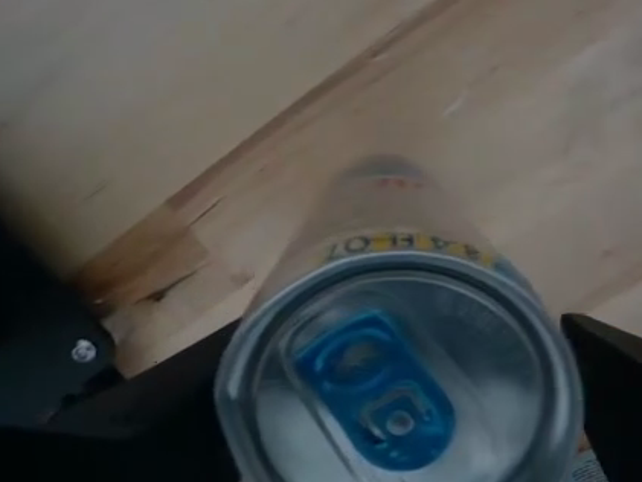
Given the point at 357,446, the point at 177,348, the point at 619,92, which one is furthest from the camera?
the point at 177,348

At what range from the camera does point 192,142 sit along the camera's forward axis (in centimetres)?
20.0

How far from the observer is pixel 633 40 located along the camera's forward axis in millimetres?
172

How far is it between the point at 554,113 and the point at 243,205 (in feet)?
0.419

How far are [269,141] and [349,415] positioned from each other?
0.471 ft

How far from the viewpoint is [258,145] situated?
0.649 ft

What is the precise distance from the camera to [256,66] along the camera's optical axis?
0.190 metres

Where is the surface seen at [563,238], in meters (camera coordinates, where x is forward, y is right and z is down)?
(0.195, 0.101, -0.001)

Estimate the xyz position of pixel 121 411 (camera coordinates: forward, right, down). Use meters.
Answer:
(0.064, -0.025, 0.021)

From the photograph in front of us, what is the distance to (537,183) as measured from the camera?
7.48 inches

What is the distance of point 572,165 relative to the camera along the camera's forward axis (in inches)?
7.35

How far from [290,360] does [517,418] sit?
35mm

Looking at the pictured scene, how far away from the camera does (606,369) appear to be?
0.271 feet

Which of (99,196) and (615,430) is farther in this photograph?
(99,196)

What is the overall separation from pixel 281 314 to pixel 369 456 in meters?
0.025

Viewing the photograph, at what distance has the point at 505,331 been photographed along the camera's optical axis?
70 millimetres

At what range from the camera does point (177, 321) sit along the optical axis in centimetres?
22.3

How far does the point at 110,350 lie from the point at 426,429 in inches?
6.76

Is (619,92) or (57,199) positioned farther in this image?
(57,199)

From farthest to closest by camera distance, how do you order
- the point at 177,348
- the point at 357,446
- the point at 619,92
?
the point at 177,348, the point at 619,92, the point at 357,446

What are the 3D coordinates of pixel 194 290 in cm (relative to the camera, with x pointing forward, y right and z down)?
(21.8, -5.3, 2.1)

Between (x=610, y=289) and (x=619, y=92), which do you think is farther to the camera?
(x=610, y=289)
